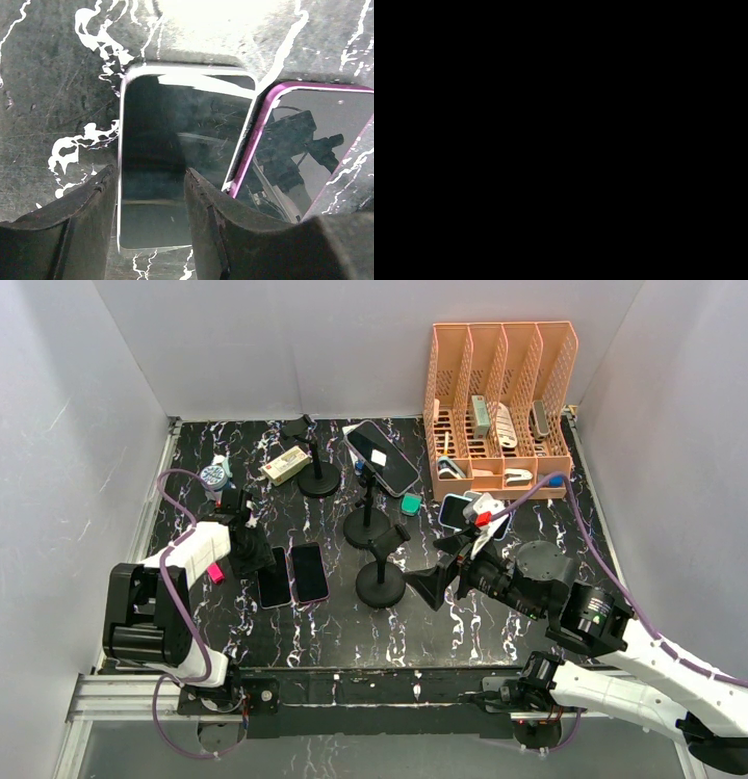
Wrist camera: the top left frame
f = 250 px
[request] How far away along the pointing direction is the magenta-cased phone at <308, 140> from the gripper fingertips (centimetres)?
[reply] 2.0 centimetres
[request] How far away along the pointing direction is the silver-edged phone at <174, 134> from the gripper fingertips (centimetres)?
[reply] 1.2 centimetres
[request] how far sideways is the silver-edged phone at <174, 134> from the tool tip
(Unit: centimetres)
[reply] right: 1.4 centimetres
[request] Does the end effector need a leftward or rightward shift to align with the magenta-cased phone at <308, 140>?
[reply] right
